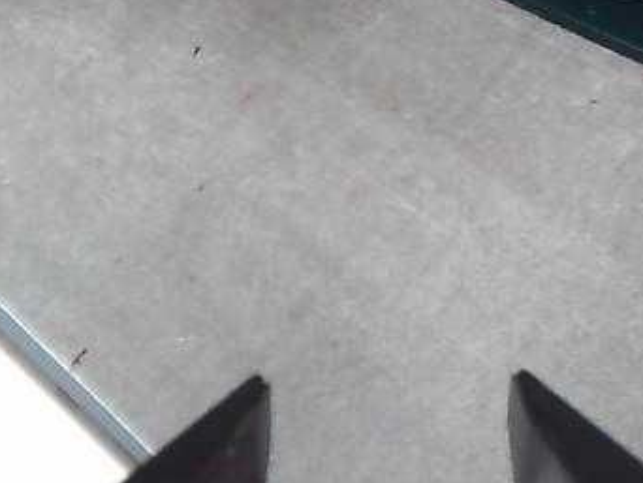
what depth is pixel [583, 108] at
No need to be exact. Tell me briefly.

About 14 inches from the camera.

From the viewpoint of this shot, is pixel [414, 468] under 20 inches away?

Yep

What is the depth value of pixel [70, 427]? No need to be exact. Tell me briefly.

Approximately 15 inches.

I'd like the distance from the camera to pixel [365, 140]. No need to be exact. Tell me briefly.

Its depth is about 15 inches.

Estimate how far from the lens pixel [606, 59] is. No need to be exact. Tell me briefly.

Estimated at 14 inches.

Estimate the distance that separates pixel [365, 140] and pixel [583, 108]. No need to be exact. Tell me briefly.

~4 inches

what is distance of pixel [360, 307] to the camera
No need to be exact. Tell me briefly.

Somewhere near 14 inches.

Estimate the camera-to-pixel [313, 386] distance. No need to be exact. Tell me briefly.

14 inches from the camera.

